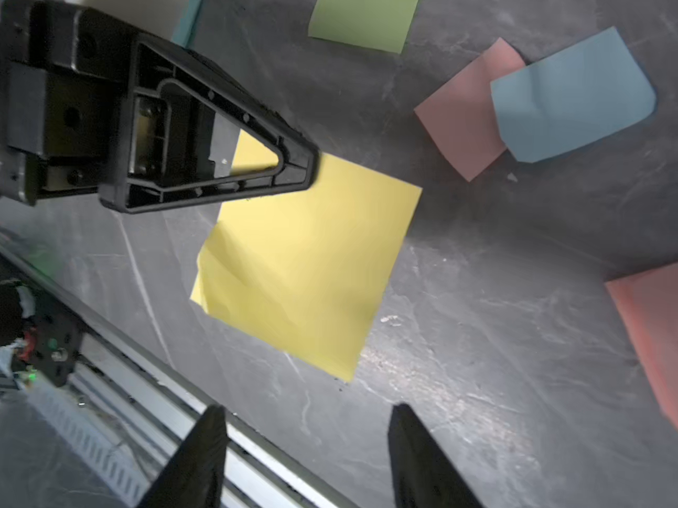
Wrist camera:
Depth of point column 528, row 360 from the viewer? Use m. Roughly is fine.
0.23
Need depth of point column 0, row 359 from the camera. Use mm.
400
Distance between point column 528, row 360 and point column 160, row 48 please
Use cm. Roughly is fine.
24
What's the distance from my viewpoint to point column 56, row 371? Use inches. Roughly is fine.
14
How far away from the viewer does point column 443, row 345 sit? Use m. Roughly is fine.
0.24
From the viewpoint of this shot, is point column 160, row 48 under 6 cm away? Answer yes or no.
No
